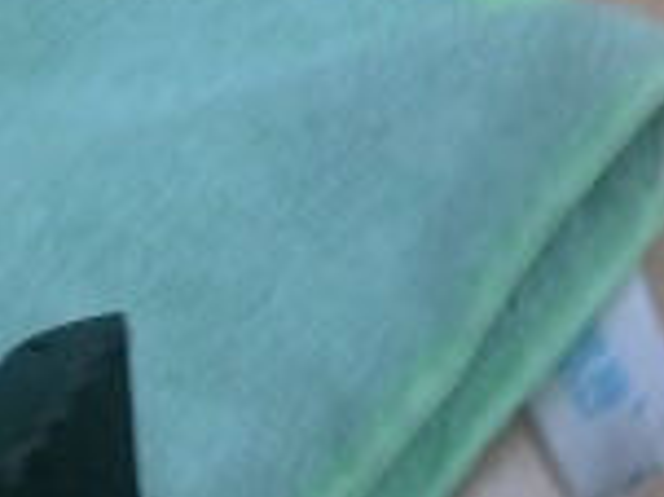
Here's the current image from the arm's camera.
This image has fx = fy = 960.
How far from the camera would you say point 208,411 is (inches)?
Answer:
Estimated at 5.0 inches.
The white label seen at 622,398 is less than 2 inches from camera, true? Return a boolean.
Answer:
False
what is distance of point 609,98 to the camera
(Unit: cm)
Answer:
Approximately 13.3 centimeters.
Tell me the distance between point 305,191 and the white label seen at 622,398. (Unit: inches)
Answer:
Around 2.1 inches, point to point.
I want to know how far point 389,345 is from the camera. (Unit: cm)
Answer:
12.8 centimeters, roughly.
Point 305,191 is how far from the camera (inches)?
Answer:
I'd say 5.5 inches.
